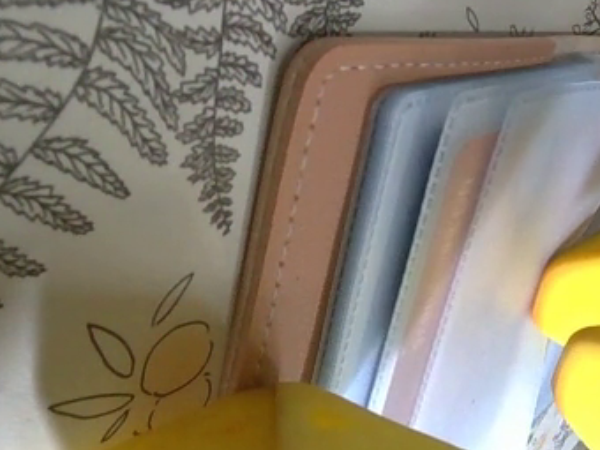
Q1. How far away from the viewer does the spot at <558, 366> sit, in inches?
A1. 4.7 in

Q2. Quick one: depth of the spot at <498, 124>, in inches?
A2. 4.1 in

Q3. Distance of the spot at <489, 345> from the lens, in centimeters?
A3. 14.2 cm

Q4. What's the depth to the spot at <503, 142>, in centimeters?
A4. 10.7 cm

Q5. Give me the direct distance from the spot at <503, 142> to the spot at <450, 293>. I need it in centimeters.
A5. 2.7 cm

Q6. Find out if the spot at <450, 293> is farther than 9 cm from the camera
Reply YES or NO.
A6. YES

